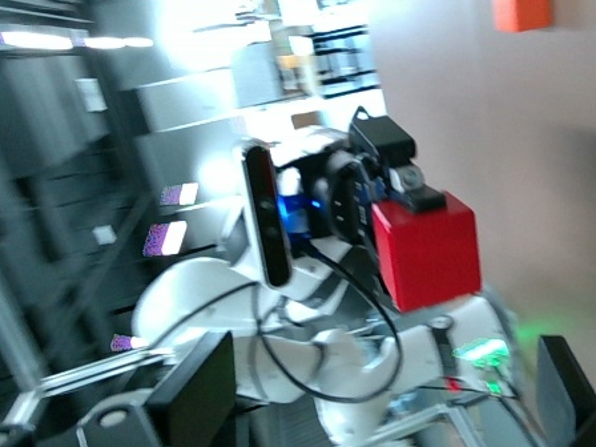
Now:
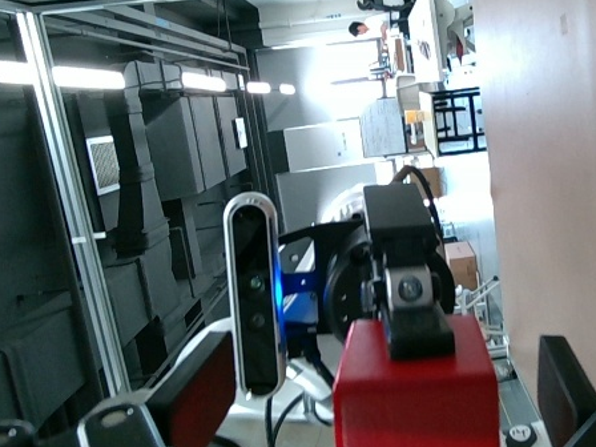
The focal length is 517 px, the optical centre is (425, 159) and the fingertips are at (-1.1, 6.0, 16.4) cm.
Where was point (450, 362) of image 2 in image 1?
[445, 210]
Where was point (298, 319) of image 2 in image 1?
[293, 231]
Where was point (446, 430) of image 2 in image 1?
[449, 244]
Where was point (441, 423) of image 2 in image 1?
[446, 241]
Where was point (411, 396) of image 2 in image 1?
[429, 229]
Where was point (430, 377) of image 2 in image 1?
[438, 218]
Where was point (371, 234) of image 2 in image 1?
[377, 150]
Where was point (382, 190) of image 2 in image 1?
[369, 120]
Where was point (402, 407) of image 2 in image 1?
[425, 236]
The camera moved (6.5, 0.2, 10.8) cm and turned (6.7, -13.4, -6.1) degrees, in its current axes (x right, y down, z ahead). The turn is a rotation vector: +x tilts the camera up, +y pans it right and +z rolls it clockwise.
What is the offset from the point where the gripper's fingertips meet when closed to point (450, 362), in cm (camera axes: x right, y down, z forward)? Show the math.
In image 1: (445, 210)
Lens distortion: small
Without the rotation = (445, 210) rotated by (-6.7, 13.4, 6.1) degrees = (562, 284)
Disparity in x = 562 - 450 = 112 px
Pixels from centre = 562 - 425 = 137 px
Depth = (focal length * move right - pixels from centre * move ahead) / disparity = (517 * 6.5 - 137 * 10.8) / 112 = (3360.5 - 1479.6) / 112 = 1880.9 / 112 = 16.8 cm
Right of the camera = (x - centre x) * depth / focal length = (450 - 425) * 16.8 / 517 = 0.8 cm
Down from the camera = (y - centre y) * depth / focal length = (362 - 159) * 16.8 / 517 = 6.6 cm
From the fingertips = (right, down, depth) - fingertips = (0.8, 6.6, 16.8) - (-1.1, 6.0, 16.4) = (1.9, 0.6, 0.4) cm
Between the fingers? yes
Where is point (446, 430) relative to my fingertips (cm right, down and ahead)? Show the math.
In image 1: (449, 244)
Lens distortion: small
Without the rotation = (449, 244) rotated by (-6.7, 13.4, 6.1) degrees = (563, 321)
Disparity in x = 563 - 446 = 117 px
Pixels from centre = 563 - 425 = 138 px
Depth = (focal length * move right - pixels from centre * move ahead) / disparity = (517 * 6.5 - 138 * 10.8) / 117 = (3360.5 - 1490.4) / 117 = 1870.1 / 117 = 16.0 cm
Right of the camera = (x - centre x) * depth / focal length = (446 - 425) * 16.0 / 517 = 0.6 cm
Down from the camera = (y - centre y) * depth / focal length = (430 - 159) * 16.0 / 517 = 8.4 cm
From the fingertips = (right, down, depth) - fingertips = (0.6, 8.4, 16.0) - (-1.1, 6.0, 16.4) = (1.7, 2.4, -0.4) cm
Between the fingers? no
